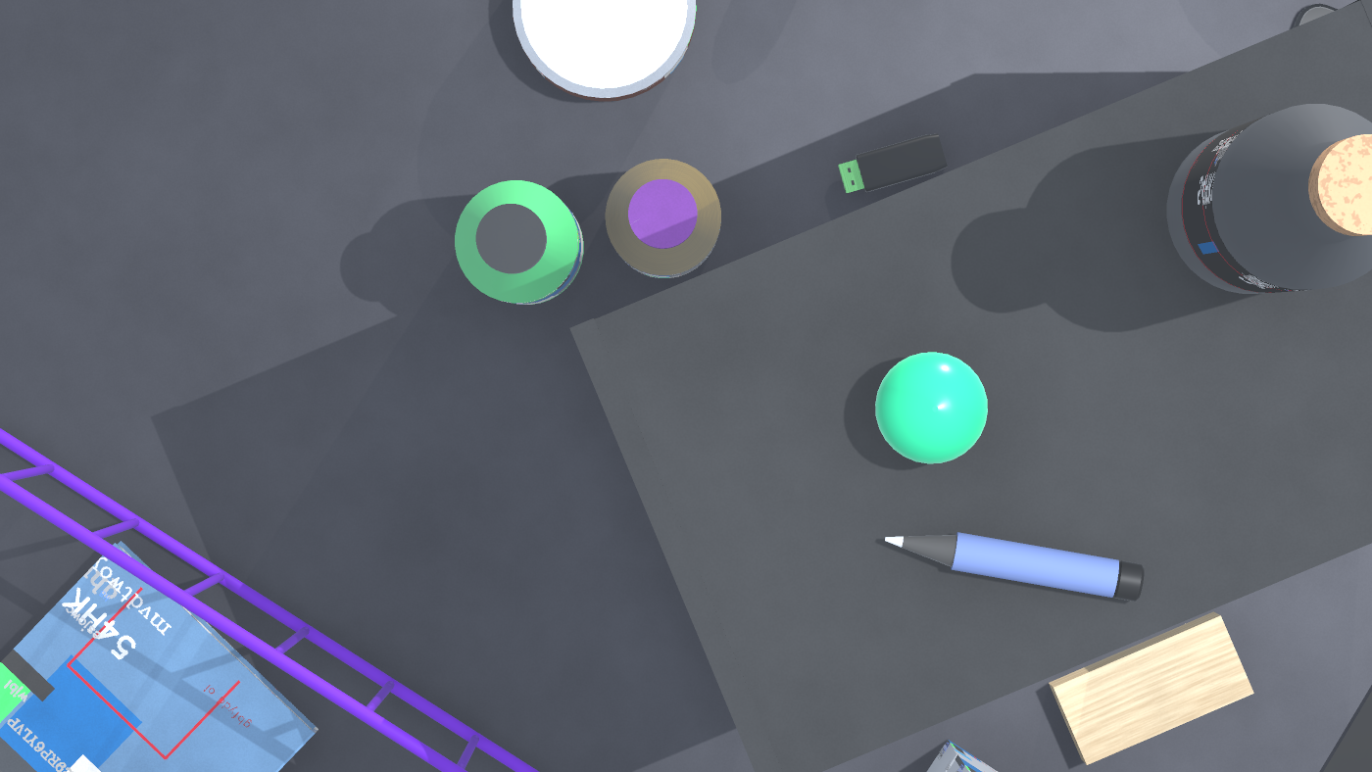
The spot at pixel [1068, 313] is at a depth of 1.34 m.
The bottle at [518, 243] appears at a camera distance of 1.59 m.
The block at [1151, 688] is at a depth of 1.73 m.
